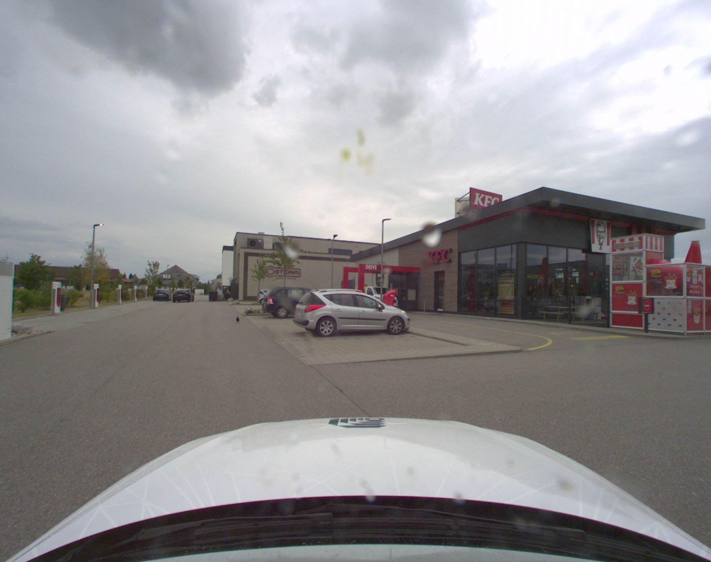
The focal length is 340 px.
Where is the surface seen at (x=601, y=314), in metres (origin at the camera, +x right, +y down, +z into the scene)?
(13.91, 1.86, 19.50)

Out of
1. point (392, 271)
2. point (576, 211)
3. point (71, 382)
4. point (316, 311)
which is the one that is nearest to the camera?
point (71, 382)

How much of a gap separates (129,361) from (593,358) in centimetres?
1026

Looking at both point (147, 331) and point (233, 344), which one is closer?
point (233, 344)

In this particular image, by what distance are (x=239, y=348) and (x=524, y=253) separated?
15.7 metres

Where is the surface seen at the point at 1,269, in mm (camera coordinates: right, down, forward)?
(-9923, -303, 9483)

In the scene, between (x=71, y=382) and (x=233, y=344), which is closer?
(x=71, y=382)

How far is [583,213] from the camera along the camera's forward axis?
63.0ft

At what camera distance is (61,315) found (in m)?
18.8

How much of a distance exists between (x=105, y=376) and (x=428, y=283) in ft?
73.5

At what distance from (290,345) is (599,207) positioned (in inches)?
722

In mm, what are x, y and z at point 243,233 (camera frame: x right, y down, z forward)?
(-15904, -6612, 48411)

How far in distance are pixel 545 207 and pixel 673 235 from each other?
41.4ft

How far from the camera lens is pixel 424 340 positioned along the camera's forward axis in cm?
1043

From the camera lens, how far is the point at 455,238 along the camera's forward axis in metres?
23.2

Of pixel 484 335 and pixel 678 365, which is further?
pixel 484 335

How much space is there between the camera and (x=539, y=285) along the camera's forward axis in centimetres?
2495

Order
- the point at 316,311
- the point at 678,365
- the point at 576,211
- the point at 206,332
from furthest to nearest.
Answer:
the point at 576,211, the point at 206,332, the point at 316,311, the point at 678,365

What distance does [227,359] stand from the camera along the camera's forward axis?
7096 millimetres

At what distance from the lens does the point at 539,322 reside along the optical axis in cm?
1620

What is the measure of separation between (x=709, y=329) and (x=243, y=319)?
18932 millimetres

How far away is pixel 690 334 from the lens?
12.1 m

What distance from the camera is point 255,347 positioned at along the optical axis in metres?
8.58
